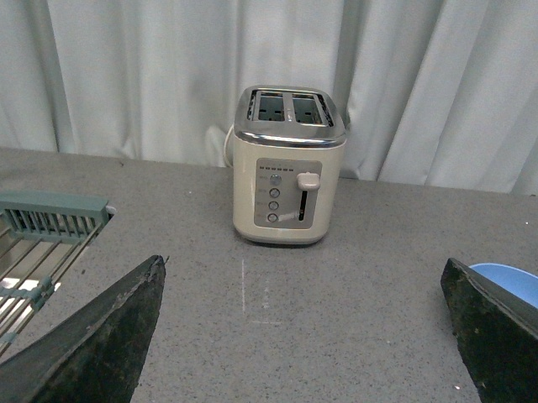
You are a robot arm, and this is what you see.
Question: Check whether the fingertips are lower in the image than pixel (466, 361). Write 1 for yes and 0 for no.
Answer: 0.

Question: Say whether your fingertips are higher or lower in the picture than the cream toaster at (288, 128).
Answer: Lower.

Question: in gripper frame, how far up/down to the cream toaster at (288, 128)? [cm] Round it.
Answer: 6 cm down.

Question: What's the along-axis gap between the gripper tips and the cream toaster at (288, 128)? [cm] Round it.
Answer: About 35 cm.

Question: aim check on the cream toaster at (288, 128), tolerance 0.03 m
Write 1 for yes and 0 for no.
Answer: 0

